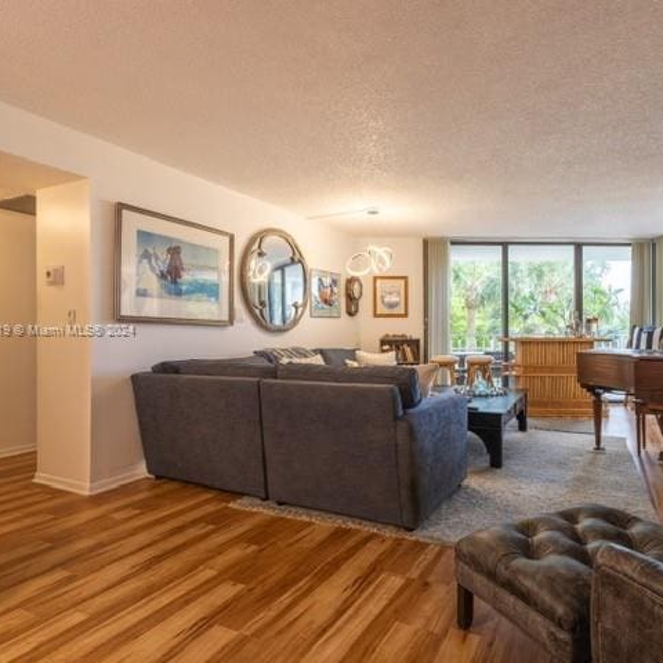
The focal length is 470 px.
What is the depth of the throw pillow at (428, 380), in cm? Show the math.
Edges: (425, 363), (425, 397)
Actual size: about 23.6 cm
Size in the image = 397 - 363 = 34 px
Distance = focal length * actual size / size in the image = 470 * 23.6 / 34 = 326.2 cm
